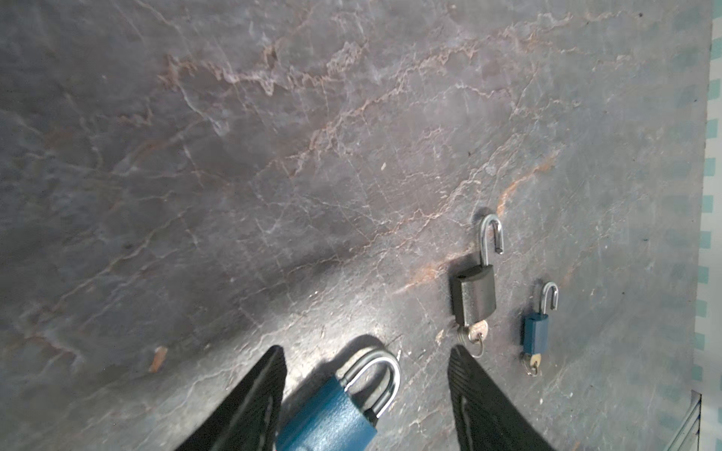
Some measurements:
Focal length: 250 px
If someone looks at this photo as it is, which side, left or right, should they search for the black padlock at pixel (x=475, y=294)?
Right
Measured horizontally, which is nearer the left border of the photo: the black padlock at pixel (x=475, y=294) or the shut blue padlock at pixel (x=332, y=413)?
The shut blue padlock
